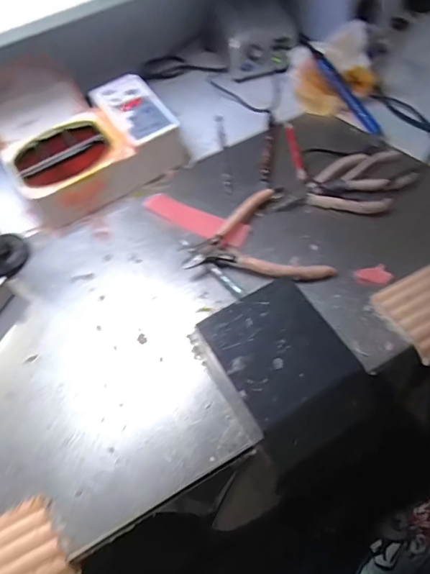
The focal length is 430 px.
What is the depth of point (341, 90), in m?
0.54
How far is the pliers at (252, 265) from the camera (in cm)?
45.5
